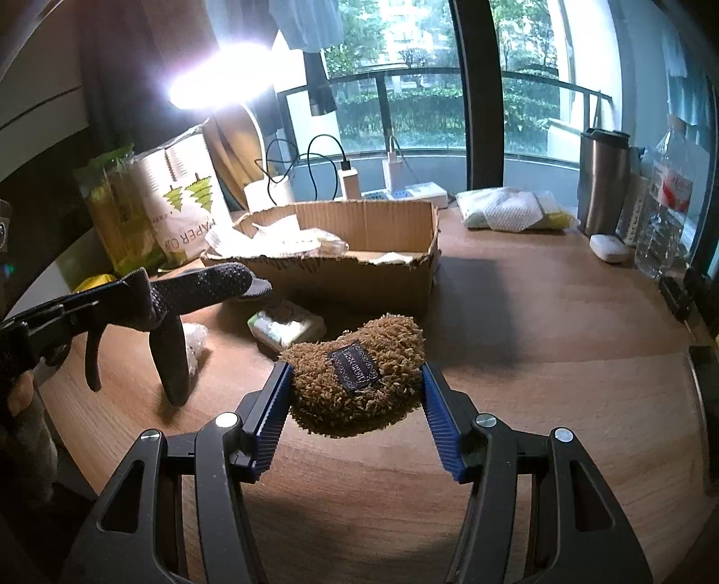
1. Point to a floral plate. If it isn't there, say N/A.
N/A
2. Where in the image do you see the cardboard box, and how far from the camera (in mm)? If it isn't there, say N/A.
(342, 274), 242 millimetres
